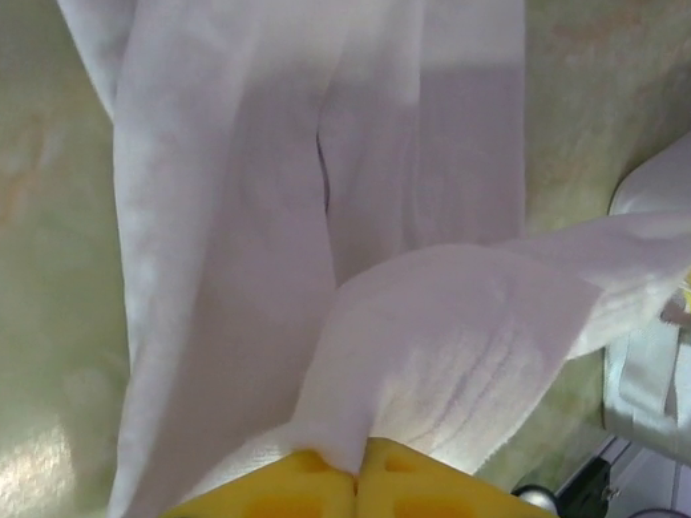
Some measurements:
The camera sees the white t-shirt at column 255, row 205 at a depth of 8 in.
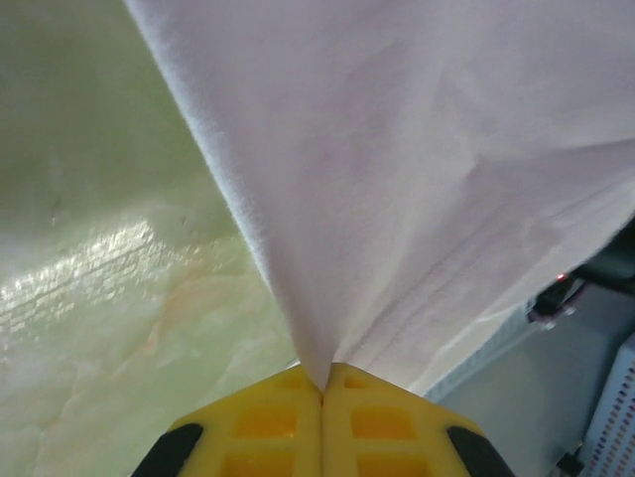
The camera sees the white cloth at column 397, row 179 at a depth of 7 in.
